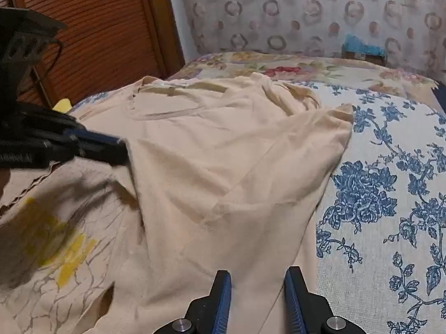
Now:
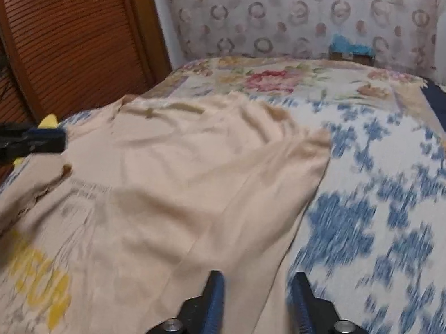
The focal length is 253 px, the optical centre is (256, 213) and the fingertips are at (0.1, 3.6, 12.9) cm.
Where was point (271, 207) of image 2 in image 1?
[300, 168]
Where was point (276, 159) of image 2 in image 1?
[302, 128]
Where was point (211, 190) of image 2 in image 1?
[238, 153]
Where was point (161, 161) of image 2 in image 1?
[185, 130]
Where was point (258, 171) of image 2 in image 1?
[285, 138]
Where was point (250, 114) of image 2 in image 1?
[274, 92]
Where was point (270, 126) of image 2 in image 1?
[294, 102]
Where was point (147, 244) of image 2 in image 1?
[172, 200]
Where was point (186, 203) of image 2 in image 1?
[213, 164]
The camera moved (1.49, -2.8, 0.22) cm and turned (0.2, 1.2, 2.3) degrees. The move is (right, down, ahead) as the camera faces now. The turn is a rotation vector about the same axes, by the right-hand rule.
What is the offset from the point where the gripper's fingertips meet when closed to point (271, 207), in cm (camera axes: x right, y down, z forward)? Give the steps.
Same point in image 1: (300, 168)
Lens distortion: small
Corrected for the turn = (300, 168) rotated by (-0.2, -1.2, -2.3) degrees = (293, 167)
Parallax in y = 167 - 207 = -40 px
Pixels from centre = 167 - 213 = -46 px
Depth = (focal length · move down - pixels from centre · move ahead) / parallax = (253 · (-2.8) - (-46) · 0.22) / (-40) = (-708.4 - (-10.12)) / (-40) = -698.28 / (-40) = 17.5 cm
Right of the camera = (x - centre x) · depth / focal length = (271 - 256) · 17.5 / 253 = 1.0 cm
Down from the camera = (y - centre y) · depth / focal length = (207 - 213) · 17.5 / 253 = -0.4 cm
Offset = (right, down, depth) - fingertips = (1.0, -0.4, 17.5) - (0.1, 3.6, 12.9) = (0.9, -4.0, 4.6) cm
Between the fingers? no
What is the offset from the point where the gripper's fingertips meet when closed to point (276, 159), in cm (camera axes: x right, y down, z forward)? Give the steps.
Same point in image 1: (302, 128)
Lens distortion: too large to triangulate
Depth by eye ≈ 20.0 cm
Right of the camera = (x - centre x) · depth / focal length = (276 - 256) · 20.0 / 253 = 1.6 cm
Down from the camera = (y - centre y) · depth / focal length = (159 - 213) · 20.0 / 253 = -4.3 cm
Offset = (right, down, depth) - fingertips = (1.6, -4.3, 20.0) - (0.1, 3.6, 12.9) = (1.5, -7.9, 7.1) cm
Between the fingers? no
